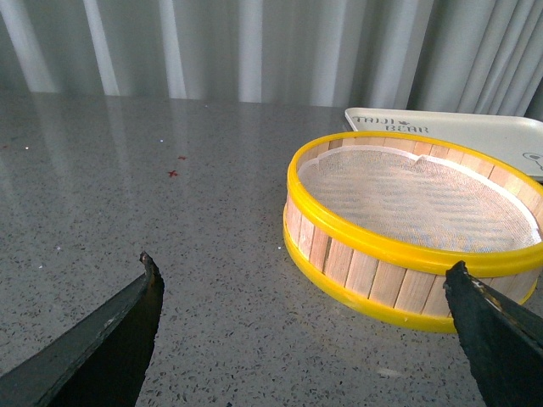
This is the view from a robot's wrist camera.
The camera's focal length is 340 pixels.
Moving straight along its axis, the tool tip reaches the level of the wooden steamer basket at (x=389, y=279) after 0.089 metres.
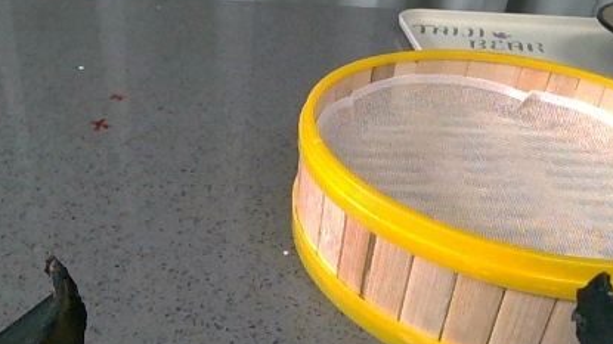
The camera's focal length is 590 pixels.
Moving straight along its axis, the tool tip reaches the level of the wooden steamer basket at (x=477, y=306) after 0.090 metres.
